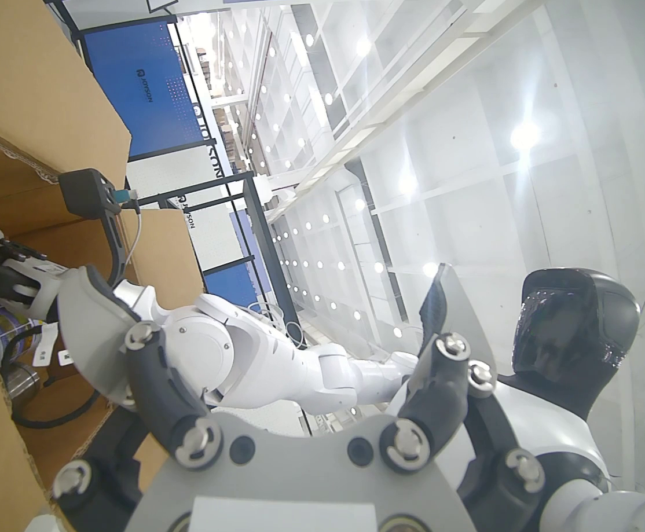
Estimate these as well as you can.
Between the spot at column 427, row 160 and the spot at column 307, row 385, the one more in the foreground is the spot at column 307, row 385.
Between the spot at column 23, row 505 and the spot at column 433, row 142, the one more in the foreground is the spot at column 23, row 505.
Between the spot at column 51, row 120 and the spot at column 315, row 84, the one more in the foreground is the spot at column 51, row 120.
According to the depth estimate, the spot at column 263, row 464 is 6.4 centimetres from the camera.
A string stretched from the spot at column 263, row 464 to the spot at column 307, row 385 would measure 33.7 centimetres.
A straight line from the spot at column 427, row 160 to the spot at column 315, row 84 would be 271.7 centimetres long.
